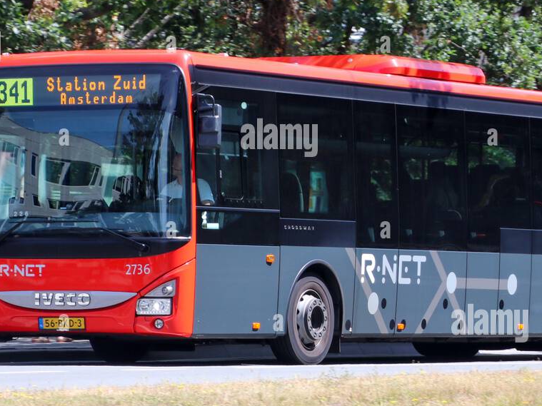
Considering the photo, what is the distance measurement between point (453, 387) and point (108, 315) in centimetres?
398

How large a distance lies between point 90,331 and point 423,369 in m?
3.77

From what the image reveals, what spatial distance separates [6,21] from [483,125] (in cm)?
637

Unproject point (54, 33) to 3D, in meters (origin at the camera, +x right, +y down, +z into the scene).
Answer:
(-2.87, -2.24, 18.16)

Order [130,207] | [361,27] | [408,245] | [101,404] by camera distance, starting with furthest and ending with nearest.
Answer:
[361,27], [408,245], [130,207], [101,404]

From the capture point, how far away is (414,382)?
11.9m

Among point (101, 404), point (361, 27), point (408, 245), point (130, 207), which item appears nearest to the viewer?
point (101, 404)

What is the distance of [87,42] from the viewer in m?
19.2

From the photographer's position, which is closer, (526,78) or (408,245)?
(408,245)

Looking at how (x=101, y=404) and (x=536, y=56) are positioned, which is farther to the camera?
(x=536, y=56)

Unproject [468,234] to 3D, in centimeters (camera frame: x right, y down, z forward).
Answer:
(243, 39, 1694)

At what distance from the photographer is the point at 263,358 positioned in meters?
17.1

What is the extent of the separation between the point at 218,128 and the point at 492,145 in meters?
4.98

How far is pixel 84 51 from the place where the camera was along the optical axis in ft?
47.7

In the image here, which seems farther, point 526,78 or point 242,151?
point 526,78

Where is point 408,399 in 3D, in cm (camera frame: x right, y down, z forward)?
(104, 148, 1036)

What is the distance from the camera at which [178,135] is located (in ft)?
44.7

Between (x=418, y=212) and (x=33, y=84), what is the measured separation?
491 centimetres

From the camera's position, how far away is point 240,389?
35.2 feet

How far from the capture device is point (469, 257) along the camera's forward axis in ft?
55.6

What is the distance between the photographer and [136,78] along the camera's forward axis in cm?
1381

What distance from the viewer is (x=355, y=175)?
1556 centimetres

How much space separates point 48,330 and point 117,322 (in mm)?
789
